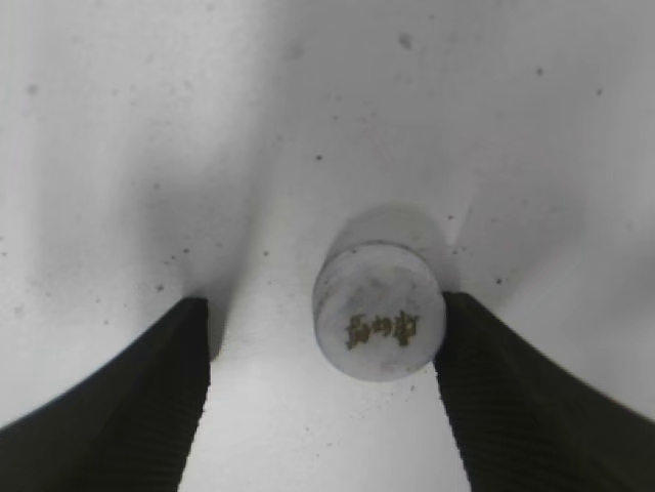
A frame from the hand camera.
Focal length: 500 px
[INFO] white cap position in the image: (379, 313)
